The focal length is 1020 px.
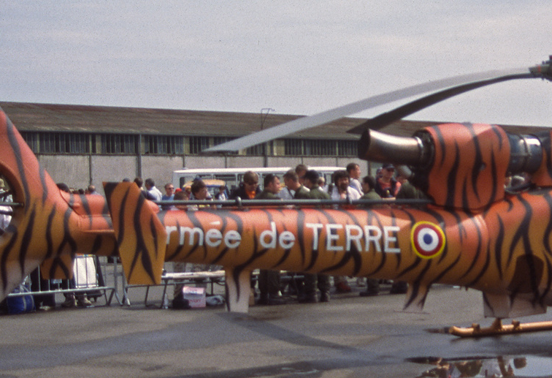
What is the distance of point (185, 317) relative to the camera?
15.3m

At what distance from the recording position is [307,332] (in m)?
13.3

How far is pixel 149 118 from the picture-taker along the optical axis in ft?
209

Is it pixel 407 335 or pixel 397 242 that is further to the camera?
pixel 407 335

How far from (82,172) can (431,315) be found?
36841 millimetres

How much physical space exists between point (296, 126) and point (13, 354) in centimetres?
564

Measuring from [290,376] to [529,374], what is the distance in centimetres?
239

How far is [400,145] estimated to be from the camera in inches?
397

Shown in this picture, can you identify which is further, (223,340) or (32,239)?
(223,340)

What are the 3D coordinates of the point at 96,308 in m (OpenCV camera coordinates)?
(-2.98, 1.99, 17.20)

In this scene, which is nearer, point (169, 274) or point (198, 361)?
point (198, 361)

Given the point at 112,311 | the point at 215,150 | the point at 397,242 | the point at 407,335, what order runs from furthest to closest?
the point at 112,311, the point at 407,335, the point at 397,242, the point at 215,150

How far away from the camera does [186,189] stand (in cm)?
2472

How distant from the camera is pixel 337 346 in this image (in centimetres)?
1206

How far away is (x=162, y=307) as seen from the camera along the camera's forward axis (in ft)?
55.1

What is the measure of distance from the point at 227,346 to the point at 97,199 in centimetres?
356

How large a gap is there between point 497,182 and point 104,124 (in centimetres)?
5095

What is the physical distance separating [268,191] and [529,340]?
5.52 metres

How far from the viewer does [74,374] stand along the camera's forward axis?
10772 millimetres

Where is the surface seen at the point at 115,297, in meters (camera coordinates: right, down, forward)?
(-2.99, 2.02, 19.23)

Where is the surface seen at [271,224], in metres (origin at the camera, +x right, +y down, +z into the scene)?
(-0.04, 0.34, 9.66)

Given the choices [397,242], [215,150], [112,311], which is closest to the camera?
[215,150]

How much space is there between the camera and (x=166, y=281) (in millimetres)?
16385
